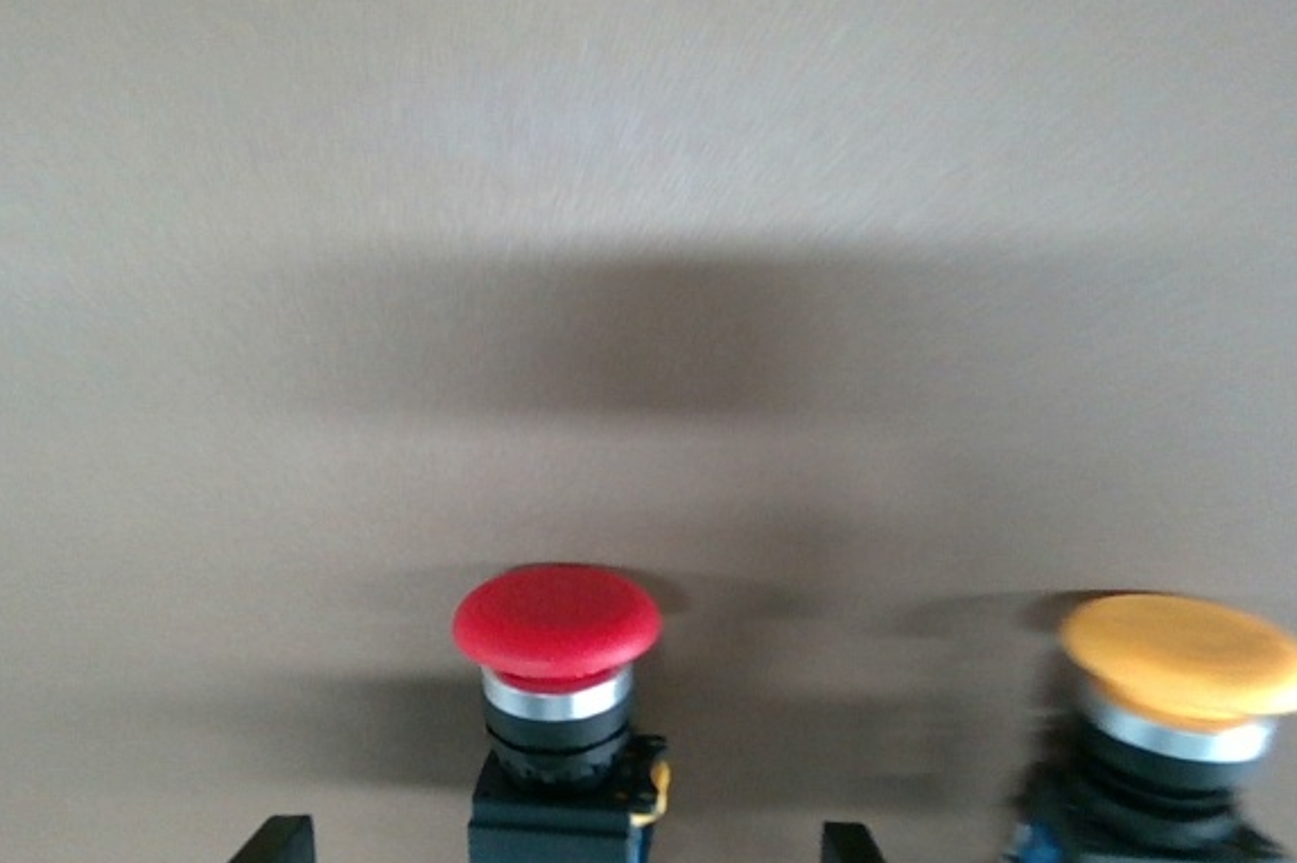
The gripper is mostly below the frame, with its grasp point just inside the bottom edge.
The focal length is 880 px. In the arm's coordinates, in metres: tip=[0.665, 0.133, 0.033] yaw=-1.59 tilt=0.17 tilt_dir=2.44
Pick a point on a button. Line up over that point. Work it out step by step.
Button: at (556, 751)
Going straight down, the gripper lands at: (580, 829)
Gap right in the picture: about -0.004 m
Gap up in the picture: about 0.016 m
Picture right, in the arm's axes = (cos(yaw), sin(yaw)) = (cos(-1.59), sin(-1.59)) = (-0.019, -1.000)
Picture up, in the arm's axes = (-sin(yaw), cos(yaw)) = (1.000, -0.019)
Move = gap right * picture right + gap up * picture up = -0.004 * (-0.019, -1.000) + 0.016 * (1.000, -0.019) = (0.016, 0.004) m
Goal = tip + move = (0.665, 0.133) + (0.016, 0.004) = (0.681, 0.137) m
Distance to move = sqrt(0.016^2 + 0.004^2) = 0.016 m
Lined up before the move (within 0.02 m)? 0.016 < 0.02, so yes
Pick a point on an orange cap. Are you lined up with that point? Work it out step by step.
Orange cap: at (1187, 660)
Going straight down, the gripper lands at: (580, 829)
Gap right in the picture: about 0.107 m
Gap up in the picture: about 0.037 m
Picture right, in the arm's axes = (cos(yaw), sin(yaw)) = (cos(-1.59), sin(-1.59)) = (-0.019, -1.000)
Picture up, in the arm's axes = (-sin(yaw), cos(yaw)) = (1.000, -0.019)
Move = gap right * picture right + gap up * picture up = 0.107 * (-0.019, -1.000) + 0.037 * (1.000, -0.019) = (0.035, -0.108) m
Goal = tip + move = (0.665, 0.133) + (0.035, -0.108) = (0.700, 0.025) m
Distance to move = sqrt(0.035^2 + (-0.108)^2) = 0.114 m
Lined up (within 0.02 m)? 0.114 >= 0.02, so no
